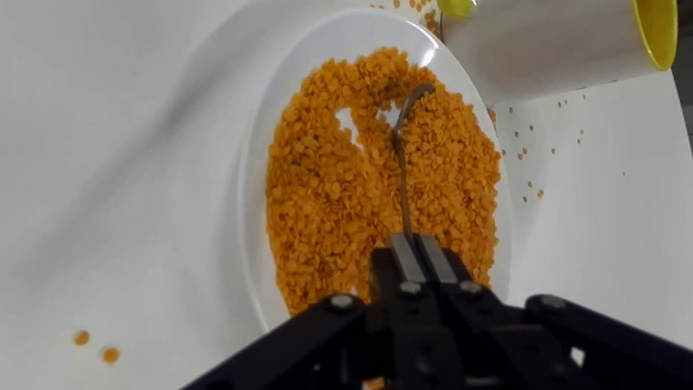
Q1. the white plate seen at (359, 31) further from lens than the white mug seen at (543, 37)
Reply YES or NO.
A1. NO

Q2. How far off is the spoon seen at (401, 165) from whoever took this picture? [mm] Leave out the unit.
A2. 231

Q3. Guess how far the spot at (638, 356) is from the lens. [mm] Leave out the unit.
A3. 104

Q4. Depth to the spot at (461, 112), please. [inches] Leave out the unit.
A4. 10.1

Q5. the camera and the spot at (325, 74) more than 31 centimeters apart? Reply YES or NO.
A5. NO

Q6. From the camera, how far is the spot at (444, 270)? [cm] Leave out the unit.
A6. 14.0

